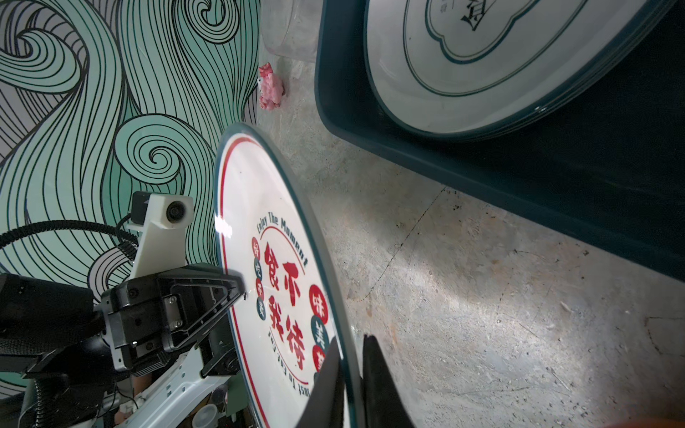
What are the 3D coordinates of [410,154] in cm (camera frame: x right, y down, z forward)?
(3.9, -3.5, 16.2)

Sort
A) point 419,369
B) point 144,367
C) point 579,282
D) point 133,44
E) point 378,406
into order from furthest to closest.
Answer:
point 133,44 → point 419,369 → point 144,367 → point 579,282 → point 378,406

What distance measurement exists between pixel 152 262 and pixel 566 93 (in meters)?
0.339

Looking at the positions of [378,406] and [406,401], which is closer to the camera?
[378,406]

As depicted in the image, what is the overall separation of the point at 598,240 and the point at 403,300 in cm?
19.5

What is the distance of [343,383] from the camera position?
6.9cm

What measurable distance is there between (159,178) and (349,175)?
0.471 m

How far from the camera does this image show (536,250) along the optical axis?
0.561 feet

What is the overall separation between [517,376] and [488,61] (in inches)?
8.60

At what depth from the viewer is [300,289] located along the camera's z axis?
0.425ft

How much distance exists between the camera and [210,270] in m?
0.234

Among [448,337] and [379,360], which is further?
[448,337]

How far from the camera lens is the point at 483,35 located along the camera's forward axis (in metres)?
0.160

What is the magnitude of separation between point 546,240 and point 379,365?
0.525 ft

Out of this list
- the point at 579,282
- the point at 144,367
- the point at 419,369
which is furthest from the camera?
the point at 419,369

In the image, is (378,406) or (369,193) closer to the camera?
(378,406)

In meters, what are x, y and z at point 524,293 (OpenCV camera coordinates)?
(0.128, 0.058, 0.179)

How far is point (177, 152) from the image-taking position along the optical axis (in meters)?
0.534

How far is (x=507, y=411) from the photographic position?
0.194 metres

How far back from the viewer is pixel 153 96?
0.479 metres

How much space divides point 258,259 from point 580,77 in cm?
21.0

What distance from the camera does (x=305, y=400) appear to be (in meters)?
0.142

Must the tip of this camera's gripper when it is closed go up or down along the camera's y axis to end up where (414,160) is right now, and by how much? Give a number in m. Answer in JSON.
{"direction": "up", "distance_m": 0.081}

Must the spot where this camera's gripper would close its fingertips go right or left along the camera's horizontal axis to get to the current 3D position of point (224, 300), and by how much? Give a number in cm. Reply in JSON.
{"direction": "left", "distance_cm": 11.4}

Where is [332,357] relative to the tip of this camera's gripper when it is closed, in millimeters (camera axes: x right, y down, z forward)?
(-5, -6, -16)

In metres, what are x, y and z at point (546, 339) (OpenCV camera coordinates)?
(0.137, 0.085, 0.170)

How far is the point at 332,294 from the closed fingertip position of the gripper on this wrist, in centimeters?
3.2
